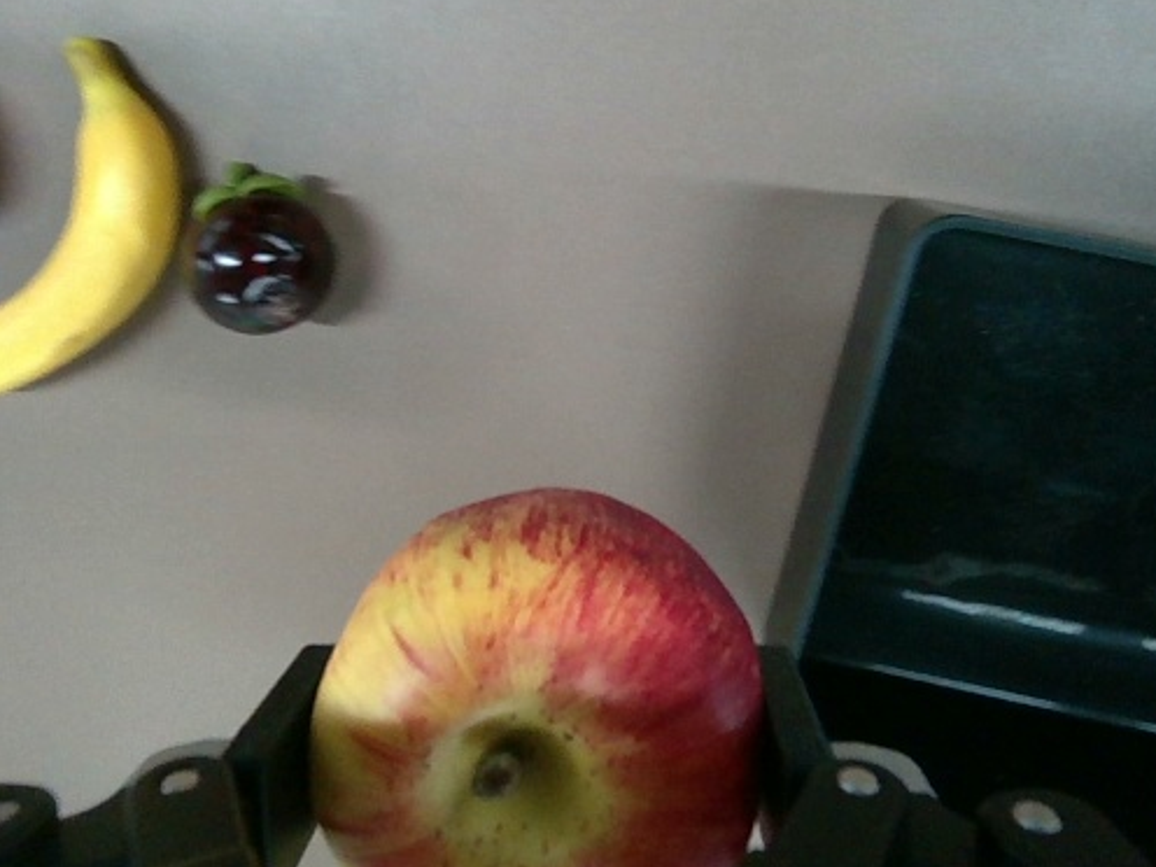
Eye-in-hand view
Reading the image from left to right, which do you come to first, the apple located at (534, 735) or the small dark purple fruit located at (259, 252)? the small dark purple fruit
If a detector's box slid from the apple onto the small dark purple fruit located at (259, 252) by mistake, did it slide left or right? left
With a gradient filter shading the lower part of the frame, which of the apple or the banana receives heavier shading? the apple
